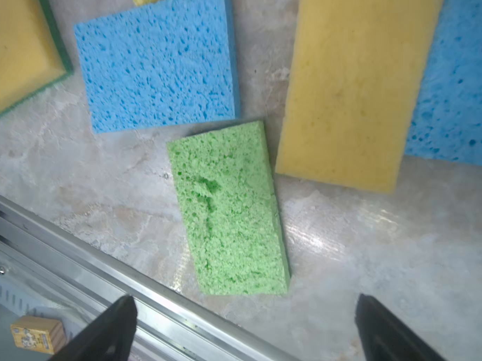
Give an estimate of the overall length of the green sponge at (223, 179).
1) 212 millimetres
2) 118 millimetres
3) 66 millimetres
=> 2)
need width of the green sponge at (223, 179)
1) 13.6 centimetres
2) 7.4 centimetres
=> 2)
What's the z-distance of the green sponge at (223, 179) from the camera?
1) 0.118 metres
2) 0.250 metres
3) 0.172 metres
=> 3)
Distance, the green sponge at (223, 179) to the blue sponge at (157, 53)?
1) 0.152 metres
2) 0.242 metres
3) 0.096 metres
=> 3)
